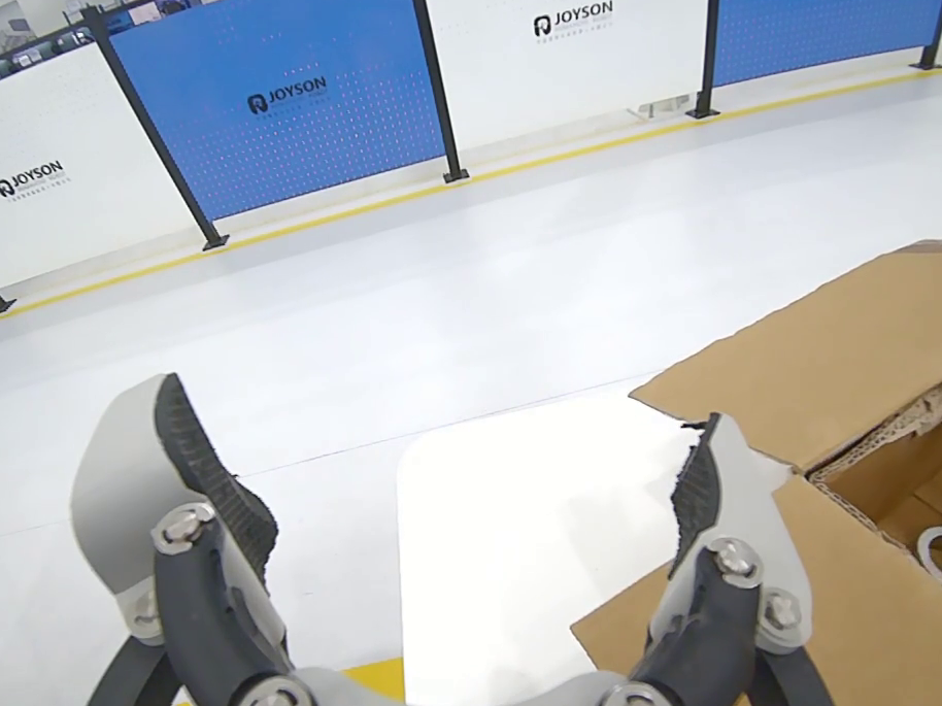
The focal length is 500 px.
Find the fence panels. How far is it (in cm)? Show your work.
Pixel: (276, 107)
Edges: (155, 127), (424, 49)
Apparent size = √((424 − 155)² + (127 − 49)²) = 280 px
Physical size ≈ 139.7 cm
Distance = focal length × physical size / apparent size = 500 × 139.7 / 280 = 249.5 cm
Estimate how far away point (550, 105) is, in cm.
257.8
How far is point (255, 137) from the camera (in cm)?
250.3
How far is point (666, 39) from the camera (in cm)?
244.9
